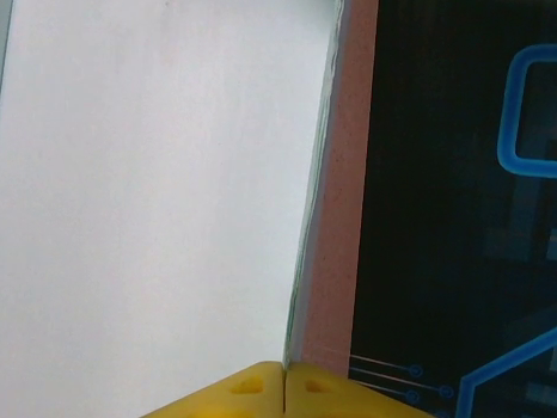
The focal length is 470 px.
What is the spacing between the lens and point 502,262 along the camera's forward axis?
1.713 ft

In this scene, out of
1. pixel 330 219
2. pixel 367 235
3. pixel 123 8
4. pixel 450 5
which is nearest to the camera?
pixel 123 8

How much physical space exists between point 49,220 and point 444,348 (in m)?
0.538

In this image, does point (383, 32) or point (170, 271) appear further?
point (383, 32)

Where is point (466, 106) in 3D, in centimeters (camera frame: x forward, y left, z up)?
(50.7, -20.4, 11.1)

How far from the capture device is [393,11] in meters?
0.516

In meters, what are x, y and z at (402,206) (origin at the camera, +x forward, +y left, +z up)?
(0.555, -0.146, 0.004)

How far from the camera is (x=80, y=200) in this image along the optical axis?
12.9 centimetres

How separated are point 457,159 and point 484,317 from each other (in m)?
0.187

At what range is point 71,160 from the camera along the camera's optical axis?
0.128 metres

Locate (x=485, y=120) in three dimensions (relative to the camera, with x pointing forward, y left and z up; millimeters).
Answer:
(502, -223, 96)

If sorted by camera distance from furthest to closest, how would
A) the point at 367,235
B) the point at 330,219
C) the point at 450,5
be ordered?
the point at 367,235, the point at 450,5, the point at 330,219

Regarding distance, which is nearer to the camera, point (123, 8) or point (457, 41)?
point (123, 8)

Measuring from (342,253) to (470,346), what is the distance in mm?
199

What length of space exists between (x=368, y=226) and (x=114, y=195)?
18.66 inches

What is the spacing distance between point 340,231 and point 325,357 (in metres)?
0.142

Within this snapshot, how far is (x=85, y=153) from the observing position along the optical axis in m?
0.128

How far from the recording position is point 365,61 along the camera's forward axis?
50.0 cm

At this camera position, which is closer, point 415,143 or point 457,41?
point 457,41

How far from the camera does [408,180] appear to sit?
547mm

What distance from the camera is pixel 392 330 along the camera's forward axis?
1.937 ft

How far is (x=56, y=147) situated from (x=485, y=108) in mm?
476

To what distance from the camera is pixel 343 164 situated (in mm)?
479
